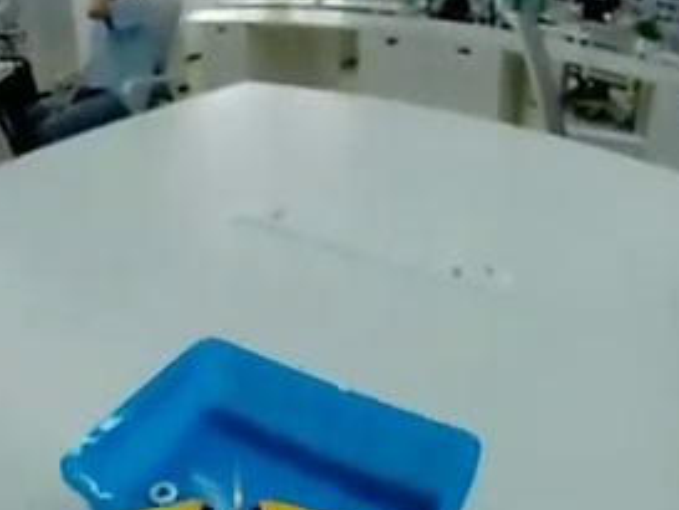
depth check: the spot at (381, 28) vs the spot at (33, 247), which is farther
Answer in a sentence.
Of the pair the spot at (381, 28) and the spot at (33, 247), the one farther out is the spot at (381, 28).
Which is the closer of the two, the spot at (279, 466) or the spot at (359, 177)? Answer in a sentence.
Of the spot at (279, 466) and the spot at (359, 177), the lower depth value goes to the spot at (279, 466).
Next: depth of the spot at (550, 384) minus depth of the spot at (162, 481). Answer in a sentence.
The extra depth of the spot at (550, 384) over the spot at (162, 481) is 9.5 cm.
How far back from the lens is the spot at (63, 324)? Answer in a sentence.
Measured from the camera, the spot at (63, 324) is 37.3 cm away.
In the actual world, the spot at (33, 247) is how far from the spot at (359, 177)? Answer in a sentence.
A straight line from the spot at (33, 247) to the spot at (359, 177) would be 39.7 cm long.
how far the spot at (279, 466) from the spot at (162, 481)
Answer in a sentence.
The actual distance between the spot at (279, 466) and the spot at (162, 481) is close to 6.6 cm.
